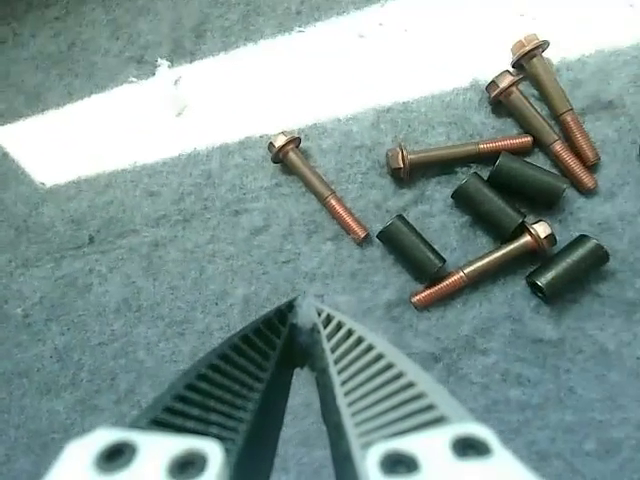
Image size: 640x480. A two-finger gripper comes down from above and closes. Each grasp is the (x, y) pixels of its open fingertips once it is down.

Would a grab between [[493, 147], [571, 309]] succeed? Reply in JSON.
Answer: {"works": true}

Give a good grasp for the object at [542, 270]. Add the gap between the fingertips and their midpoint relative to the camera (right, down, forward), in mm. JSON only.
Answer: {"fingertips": [[451, 170], [555, 317]], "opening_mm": 89, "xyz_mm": [92, 0, 230]}

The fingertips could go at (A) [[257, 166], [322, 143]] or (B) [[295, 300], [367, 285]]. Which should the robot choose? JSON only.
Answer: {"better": "A", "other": "misses"}

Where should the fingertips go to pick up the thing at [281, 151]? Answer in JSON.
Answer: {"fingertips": [[296, 208], [344, 172]]}

